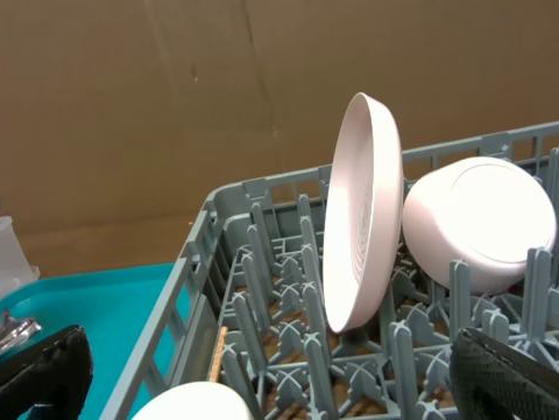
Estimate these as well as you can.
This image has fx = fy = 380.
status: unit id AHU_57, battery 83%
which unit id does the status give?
the unit id is AHU_57.

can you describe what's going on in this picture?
a grey plastic dish rack holds a pale pink plate or shallow bowl standing on edge, with a rounded pink dish upside down beside it and another white, round item in front. there's a teal surface or tray off to the left and a plain brown wall behind. dark gripper fingers poke in at the bottom corners.

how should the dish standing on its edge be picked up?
pinch the rim gently, lift straight up

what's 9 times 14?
it's 126

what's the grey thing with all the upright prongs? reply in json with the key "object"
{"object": "dish rack"}

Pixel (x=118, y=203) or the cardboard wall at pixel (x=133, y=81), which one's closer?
the cardboard wall at pixel (x=133, y=81)

